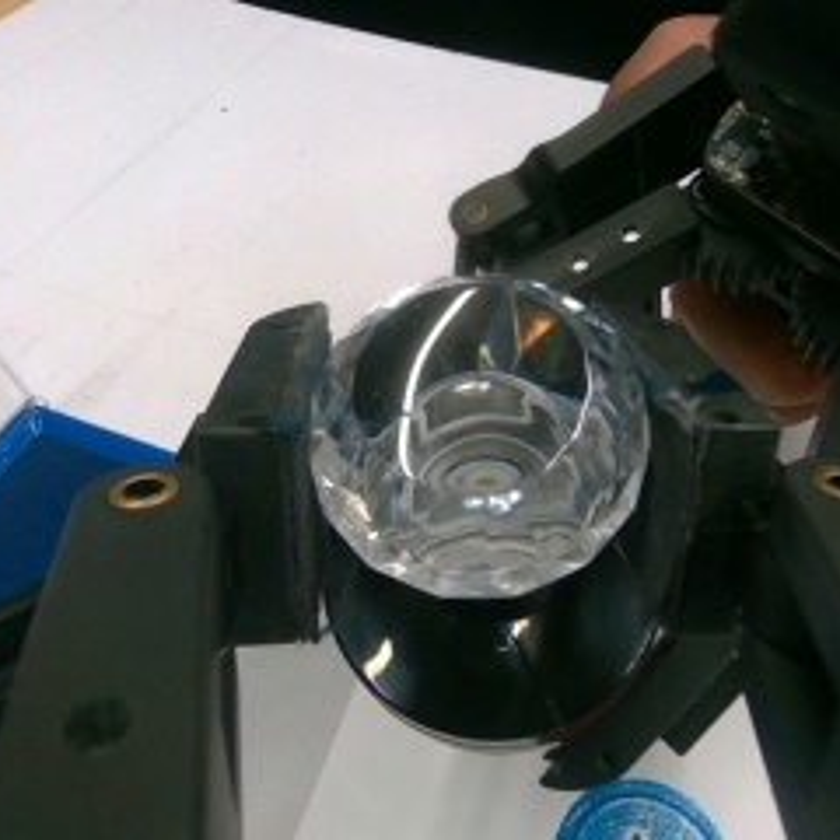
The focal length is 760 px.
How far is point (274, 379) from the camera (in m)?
0.09
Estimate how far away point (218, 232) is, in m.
0.33
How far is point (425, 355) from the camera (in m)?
0.09
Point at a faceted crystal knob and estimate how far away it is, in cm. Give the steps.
Pixel: (477, 411)
Edge pixels: (313, 439), (645, 439)
Span in the image = 645 - 313 = 332 px
Physical span ~ 3.8 cm
Depth = focal length * physical span / span in the image = 760 * 3.8 / 332 = 8.7 cm
